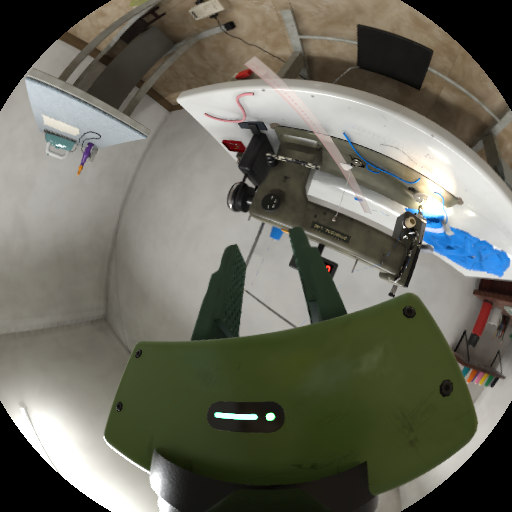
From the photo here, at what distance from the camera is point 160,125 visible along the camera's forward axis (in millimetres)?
1309

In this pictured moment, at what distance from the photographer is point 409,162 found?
221 mm

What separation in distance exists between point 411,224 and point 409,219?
11mm

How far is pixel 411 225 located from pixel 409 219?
0.013m

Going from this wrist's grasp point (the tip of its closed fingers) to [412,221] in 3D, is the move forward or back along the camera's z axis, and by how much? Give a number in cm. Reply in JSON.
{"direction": "forward", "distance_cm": 11.3}

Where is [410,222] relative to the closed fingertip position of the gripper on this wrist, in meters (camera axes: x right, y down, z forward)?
(0.309, -0.056, 0.116)

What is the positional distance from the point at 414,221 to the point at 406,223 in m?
0.020

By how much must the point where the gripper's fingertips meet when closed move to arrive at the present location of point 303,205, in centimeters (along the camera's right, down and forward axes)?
(9.6, -9.8, 22.3)

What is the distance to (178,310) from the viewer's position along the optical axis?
1.087m

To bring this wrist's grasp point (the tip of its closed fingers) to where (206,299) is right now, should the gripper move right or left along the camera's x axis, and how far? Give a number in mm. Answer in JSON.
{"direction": "left", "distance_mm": 34}

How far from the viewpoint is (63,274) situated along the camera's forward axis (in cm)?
95.5

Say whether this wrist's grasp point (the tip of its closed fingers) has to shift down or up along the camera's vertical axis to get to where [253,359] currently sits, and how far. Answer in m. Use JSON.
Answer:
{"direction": "down", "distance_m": 0.040}

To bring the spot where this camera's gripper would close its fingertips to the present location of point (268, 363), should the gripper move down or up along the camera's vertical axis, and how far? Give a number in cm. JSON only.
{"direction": "down", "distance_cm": 4.0}

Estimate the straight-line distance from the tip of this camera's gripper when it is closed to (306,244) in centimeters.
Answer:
4.9

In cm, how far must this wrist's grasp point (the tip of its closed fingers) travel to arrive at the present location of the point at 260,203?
27.9

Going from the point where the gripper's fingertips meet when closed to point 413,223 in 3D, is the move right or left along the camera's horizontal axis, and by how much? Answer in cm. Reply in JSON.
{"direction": "right", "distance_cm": 31.6}

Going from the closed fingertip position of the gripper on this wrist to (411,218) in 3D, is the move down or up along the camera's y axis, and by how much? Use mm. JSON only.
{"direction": "up", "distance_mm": 65}

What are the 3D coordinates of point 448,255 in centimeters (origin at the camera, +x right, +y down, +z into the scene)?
(74.9, -0.2, 39.4)

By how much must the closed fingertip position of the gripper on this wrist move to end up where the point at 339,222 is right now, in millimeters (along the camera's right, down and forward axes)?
(170, -59, 198)

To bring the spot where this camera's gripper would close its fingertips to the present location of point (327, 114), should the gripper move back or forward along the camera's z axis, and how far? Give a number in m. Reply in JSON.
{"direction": "forward", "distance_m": 0.086}
